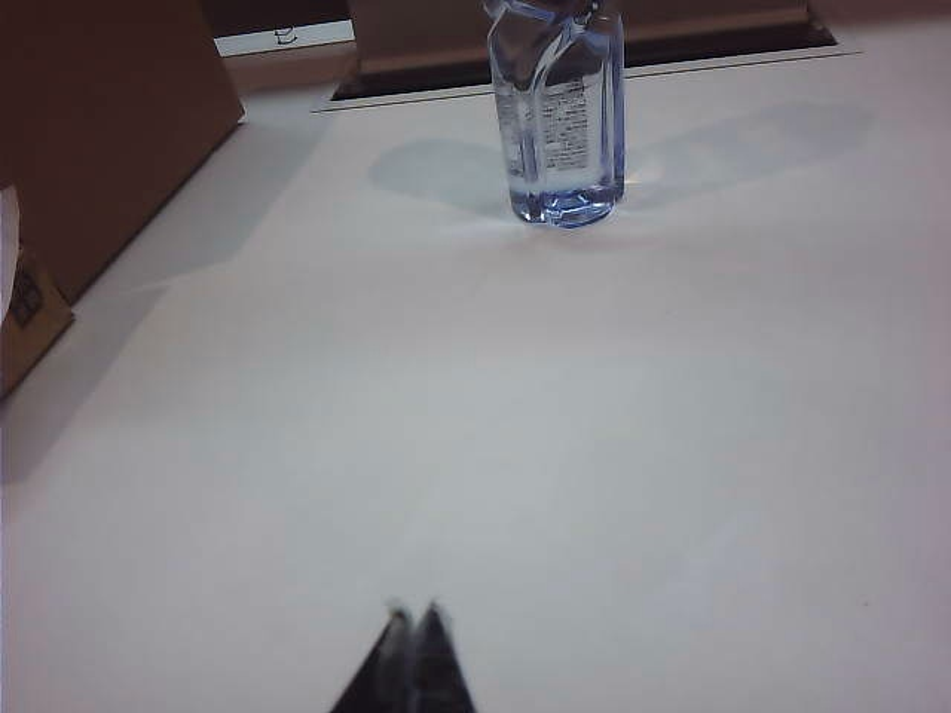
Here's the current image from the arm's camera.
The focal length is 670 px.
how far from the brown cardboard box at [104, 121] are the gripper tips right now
15.9 in
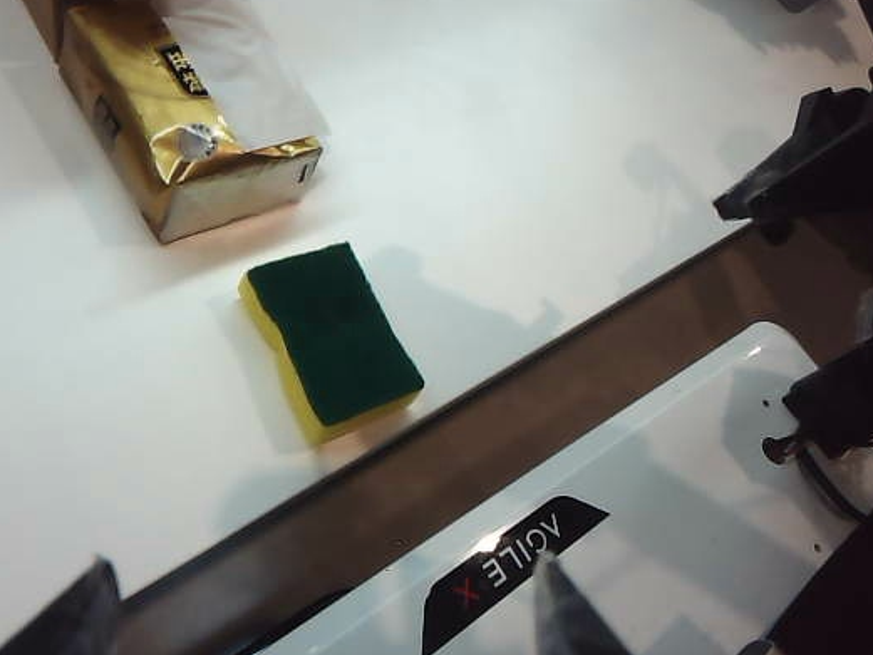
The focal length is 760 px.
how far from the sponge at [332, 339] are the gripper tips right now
13.2 in
